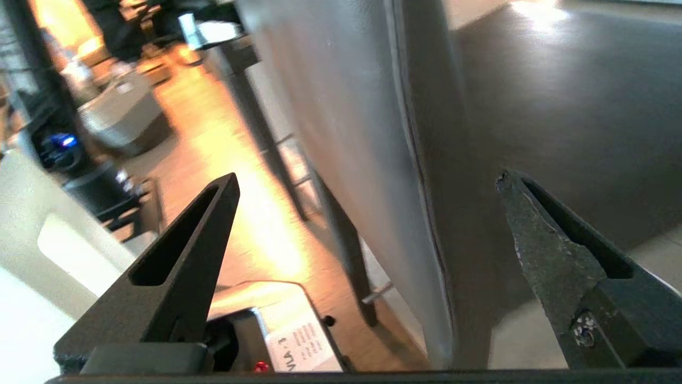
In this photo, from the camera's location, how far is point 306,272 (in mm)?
946

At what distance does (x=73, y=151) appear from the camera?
545 millimetres

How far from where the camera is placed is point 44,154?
52.5cm

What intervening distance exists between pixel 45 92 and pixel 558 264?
653 millimetres

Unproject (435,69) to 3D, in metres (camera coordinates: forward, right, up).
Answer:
(0.124, 0.033, 0.045)

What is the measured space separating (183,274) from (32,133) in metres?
0.610

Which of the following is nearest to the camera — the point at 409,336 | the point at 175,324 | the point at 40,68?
the point at 175,324

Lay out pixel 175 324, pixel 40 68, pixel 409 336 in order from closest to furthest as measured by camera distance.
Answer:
pixel 175 324, pixel 40 68, pixel 409 336

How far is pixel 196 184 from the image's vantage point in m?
1.448

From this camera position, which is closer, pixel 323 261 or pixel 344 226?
pixel 344 226

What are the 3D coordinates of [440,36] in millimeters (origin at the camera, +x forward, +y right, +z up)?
(120, 34, 55)

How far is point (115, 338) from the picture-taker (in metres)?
0.061

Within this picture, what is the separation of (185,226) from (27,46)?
572 mm

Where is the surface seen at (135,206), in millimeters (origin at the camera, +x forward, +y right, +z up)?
(635, -387, -24)

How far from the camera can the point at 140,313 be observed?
0.066 metres

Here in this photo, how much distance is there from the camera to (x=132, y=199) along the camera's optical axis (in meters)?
0.637

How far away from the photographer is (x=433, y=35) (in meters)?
0.118

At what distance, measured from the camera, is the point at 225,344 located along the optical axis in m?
0.638

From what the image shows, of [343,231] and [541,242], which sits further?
[343,231]

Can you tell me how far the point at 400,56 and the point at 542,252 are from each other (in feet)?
0.250
